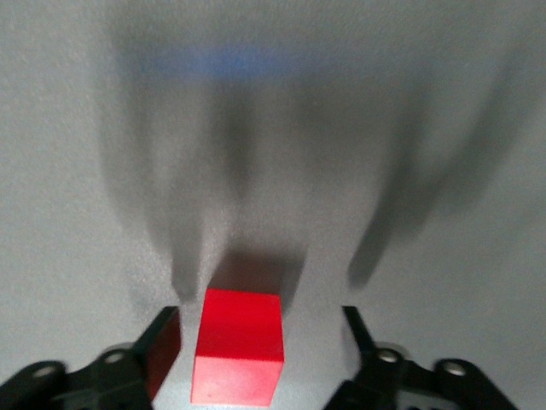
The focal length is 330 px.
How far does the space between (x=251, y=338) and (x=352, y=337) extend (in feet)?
0.13

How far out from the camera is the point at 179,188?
12.5cm

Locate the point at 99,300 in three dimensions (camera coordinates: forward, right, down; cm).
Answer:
(15.4, -8.3, 4.4)

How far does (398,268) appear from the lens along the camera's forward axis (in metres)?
0.15

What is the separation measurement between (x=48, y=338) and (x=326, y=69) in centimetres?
18.3

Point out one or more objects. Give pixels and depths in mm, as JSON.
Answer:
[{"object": "red cube", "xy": [239, 355], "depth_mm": 127}]

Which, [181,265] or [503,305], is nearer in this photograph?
[181,265]

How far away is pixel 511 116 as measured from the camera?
11.6cm

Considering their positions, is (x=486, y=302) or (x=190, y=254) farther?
(x=486, y=302)

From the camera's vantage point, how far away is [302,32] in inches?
3.90

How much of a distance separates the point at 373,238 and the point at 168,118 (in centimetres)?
9.5

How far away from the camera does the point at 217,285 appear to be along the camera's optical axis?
6.01 inches

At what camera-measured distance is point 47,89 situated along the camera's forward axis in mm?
104

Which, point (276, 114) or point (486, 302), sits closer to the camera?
point (276, 114)

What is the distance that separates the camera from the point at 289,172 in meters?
0.12

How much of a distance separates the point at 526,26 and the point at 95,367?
0.17 meters

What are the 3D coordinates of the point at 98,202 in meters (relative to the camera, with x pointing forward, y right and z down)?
(0.126, -0.068, -0.002)

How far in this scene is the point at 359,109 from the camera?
0.11 metres
